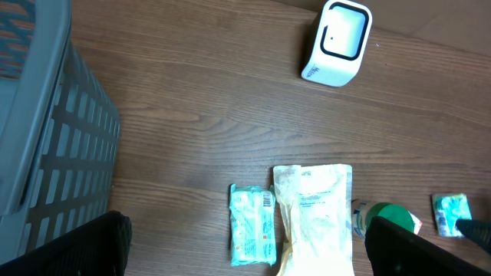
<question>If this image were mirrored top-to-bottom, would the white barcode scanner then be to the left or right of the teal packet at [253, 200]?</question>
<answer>right</answer>
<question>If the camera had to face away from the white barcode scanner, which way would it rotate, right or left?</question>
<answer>left</answer>
